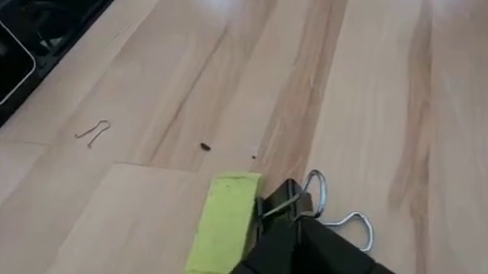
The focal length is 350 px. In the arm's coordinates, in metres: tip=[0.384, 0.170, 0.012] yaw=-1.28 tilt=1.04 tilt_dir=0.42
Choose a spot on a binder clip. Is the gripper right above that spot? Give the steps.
Binder clip: pixel (285, 201)
Where the gripper would land: (302, 259)
Offset right in the picture ≈ -0.005 m
Offset up in the picture ≈ 0.019 m
Picture right, in the arm's axes = (cos(yaw), sin(yaw)) = (cos(-1.28), sin(-1.28)) = (0.287, -0.958)
Picture up, in the arm's axes = (-sin(yaw), cos(yaw)) = (0.958, 0.287)
Move = offset right × picture right + offset up × picture up = -0.005 × (0.287, -0.958) + 0.019 × (0.958, 0.287) = (0.017, 0.010) m
Goal = tip + move = (0.384, 0.170) + (0.017, 0.010) = (0.401, 0.180) m
Length of the move = √(0.017² + 0.010²) = 0.01972 m
Lined up (within 0.02 m)? 0.01972 < 0.02, so yes
